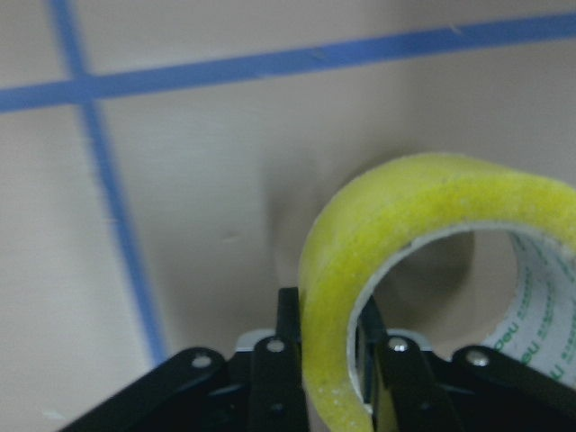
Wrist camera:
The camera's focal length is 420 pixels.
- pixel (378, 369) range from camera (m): 0.109
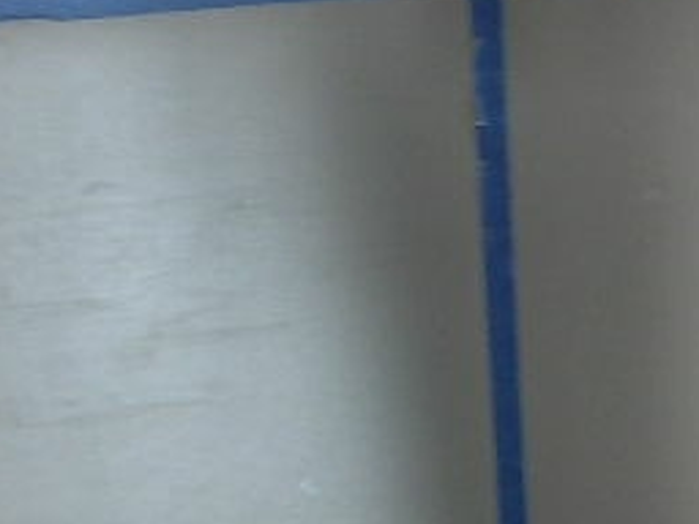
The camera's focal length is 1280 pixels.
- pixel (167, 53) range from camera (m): 0.370
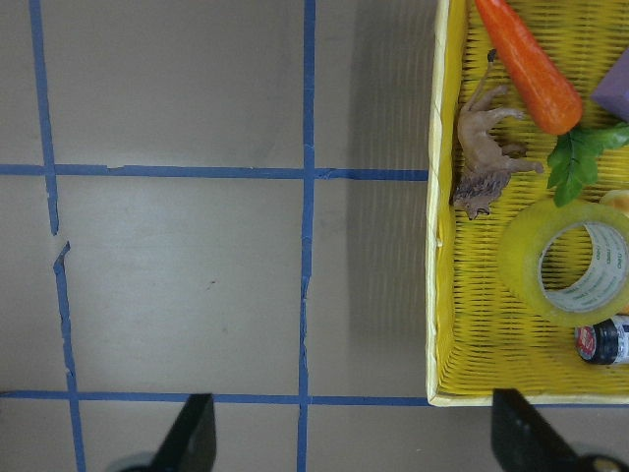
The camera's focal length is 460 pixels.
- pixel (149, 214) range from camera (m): 0.439
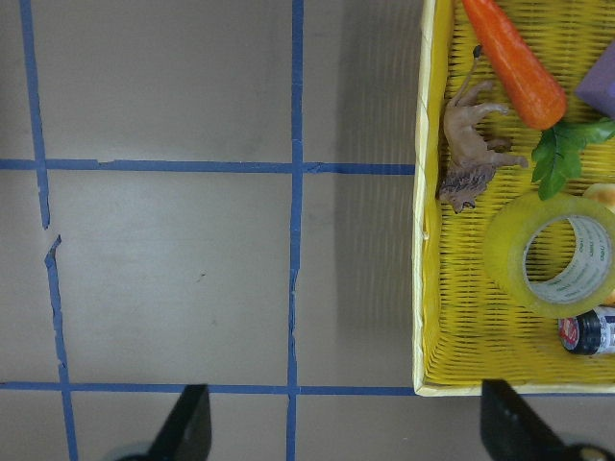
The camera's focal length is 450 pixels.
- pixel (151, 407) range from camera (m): 0.484
